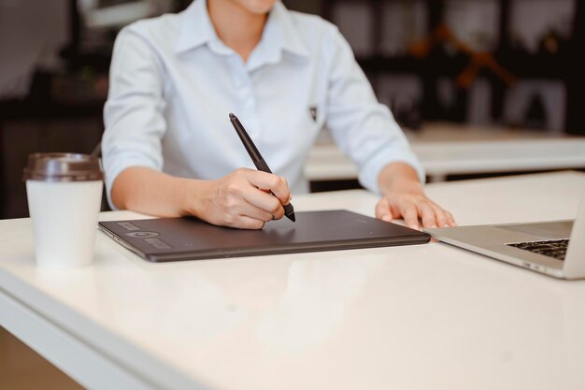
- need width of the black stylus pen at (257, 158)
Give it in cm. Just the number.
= 1.2
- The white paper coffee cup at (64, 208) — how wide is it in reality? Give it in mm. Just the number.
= 71
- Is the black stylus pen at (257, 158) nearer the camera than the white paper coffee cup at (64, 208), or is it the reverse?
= white paper coffee cup
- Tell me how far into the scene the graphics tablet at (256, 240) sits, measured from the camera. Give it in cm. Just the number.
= 144.1
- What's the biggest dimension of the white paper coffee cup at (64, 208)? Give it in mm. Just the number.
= 115
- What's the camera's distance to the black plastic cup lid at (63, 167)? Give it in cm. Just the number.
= 127.8
